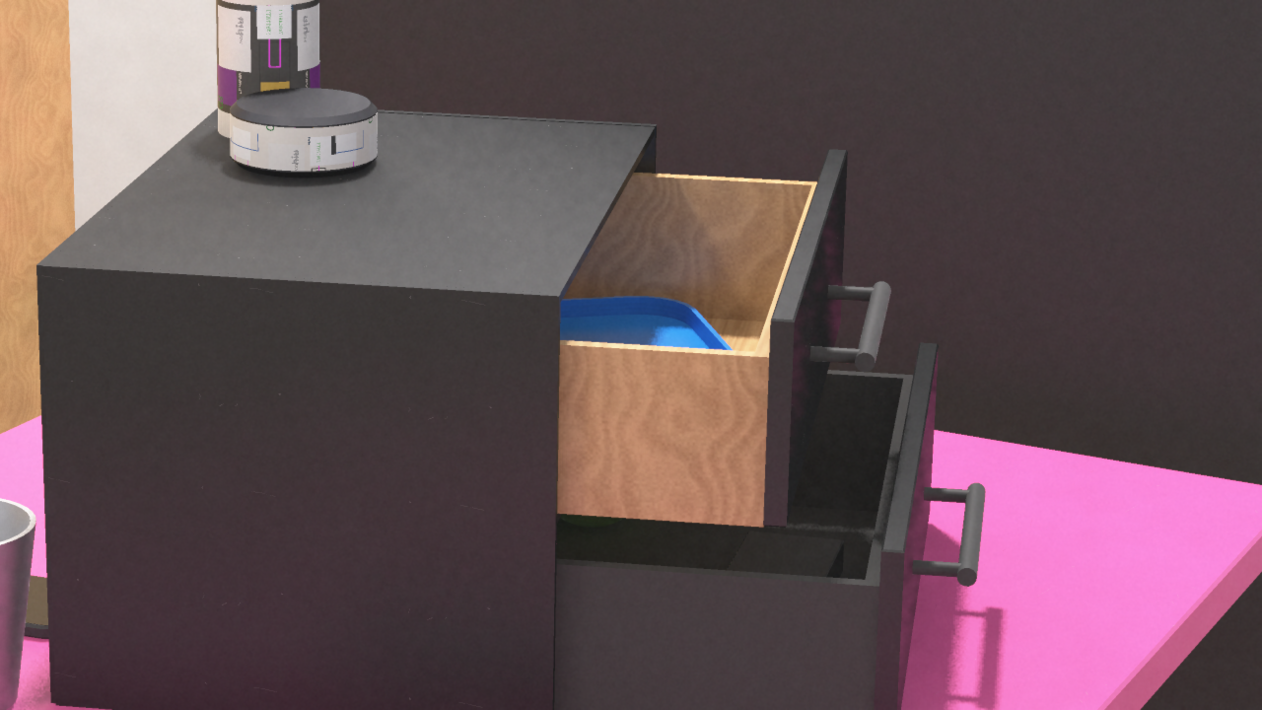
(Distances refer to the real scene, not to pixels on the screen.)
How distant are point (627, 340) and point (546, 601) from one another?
0.304 meters

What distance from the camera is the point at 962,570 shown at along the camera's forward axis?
1.801 meters

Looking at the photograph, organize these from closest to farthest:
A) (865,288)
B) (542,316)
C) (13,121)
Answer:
(542,316) < (865,288) < (13,121)

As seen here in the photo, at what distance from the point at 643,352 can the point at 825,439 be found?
1.303 ft

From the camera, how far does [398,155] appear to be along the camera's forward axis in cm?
193.5

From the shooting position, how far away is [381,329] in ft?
5.501

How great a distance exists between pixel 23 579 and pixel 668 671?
343 millimetres

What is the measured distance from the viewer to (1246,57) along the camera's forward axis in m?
2.166

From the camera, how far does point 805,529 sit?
2.025 meters

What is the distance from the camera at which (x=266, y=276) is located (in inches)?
66.20

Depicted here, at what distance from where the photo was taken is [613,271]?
203.5 cm

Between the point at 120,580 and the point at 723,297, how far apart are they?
464 millimetres

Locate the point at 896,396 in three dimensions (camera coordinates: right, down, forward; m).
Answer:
(0.164, 0.026, 2.034)

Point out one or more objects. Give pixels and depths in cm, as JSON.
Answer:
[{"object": "can", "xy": [304, 132], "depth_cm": 186.7}]

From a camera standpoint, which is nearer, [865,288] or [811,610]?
[811,610]

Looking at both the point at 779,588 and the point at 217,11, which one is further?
the point at 217,11

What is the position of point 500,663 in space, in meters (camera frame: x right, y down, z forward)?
(-0.068, 0.160, 1.722)

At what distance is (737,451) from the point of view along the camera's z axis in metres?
1.680
